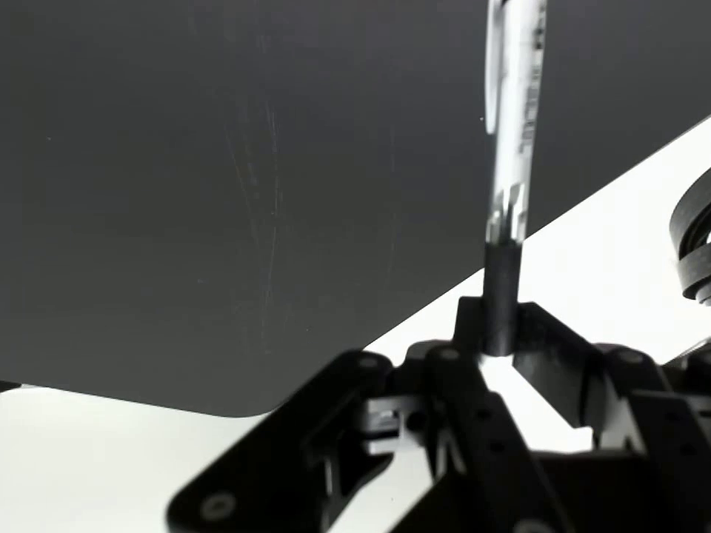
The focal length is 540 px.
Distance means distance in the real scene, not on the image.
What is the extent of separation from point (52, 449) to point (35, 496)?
8.4 cm

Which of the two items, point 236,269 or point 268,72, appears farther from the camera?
point 236,269

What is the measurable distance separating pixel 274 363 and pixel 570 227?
37.1 cm

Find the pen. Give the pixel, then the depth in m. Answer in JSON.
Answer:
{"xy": [515, 147], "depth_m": 0.138}

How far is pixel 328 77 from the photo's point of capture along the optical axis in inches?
12.99

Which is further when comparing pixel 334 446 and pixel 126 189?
pixel 126 189

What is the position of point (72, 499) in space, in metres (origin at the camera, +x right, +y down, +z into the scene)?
(-0.525, 0.436, 1.066)

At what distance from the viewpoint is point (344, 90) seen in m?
0.338

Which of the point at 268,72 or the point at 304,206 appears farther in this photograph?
the point at 304,206

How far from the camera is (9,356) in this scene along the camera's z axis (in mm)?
594

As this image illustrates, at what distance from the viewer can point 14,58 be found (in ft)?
1.029

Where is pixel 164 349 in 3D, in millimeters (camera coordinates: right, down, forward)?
(-205, 90, 607)

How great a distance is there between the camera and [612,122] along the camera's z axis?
0.363 metres

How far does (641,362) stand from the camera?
0.118 meters

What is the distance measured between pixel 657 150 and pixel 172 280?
16.31 inches

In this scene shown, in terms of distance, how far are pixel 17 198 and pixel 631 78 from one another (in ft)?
1.389

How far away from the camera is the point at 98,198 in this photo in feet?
1.341

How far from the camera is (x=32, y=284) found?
19.38 inches
